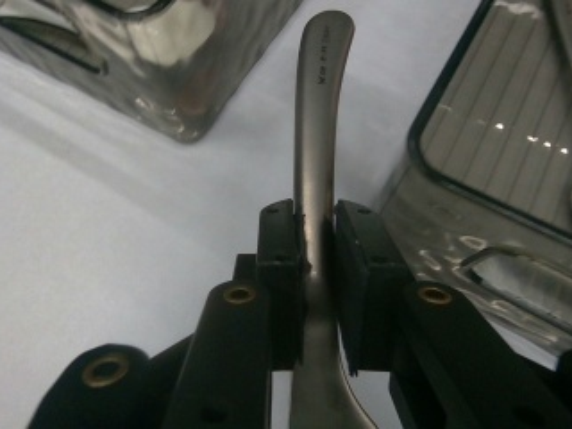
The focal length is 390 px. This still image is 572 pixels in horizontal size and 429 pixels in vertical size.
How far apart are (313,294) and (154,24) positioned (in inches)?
3.65

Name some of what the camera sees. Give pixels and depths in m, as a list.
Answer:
- metal utensil handle (319, 134): 0.104 m
- white table (33, 222): 0.170 m

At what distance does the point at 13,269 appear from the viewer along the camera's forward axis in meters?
0.163

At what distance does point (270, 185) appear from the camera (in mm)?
178

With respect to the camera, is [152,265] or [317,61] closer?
[317,61]

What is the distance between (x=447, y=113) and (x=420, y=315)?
0.506ft

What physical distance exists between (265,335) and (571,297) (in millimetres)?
96

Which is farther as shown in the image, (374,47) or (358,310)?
(374,47)

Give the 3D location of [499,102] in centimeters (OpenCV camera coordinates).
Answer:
(10.6, -5.6, 19.5)

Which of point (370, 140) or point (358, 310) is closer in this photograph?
point (358, 310)

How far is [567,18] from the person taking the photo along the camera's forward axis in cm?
21.4

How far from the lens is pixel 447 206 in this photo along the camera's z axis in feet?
0.334

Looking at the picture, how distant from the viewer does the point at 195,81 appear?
0.155 meters

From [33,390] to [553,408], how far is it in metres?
0.169

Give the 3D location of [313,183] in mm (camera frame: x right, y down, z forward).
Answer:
(7, -8, 101)

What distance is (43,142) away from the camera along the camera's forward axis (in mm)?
184

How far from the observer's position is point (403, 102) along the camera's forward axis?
0.196 metres

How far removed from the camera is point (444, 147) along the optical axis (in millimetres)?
185
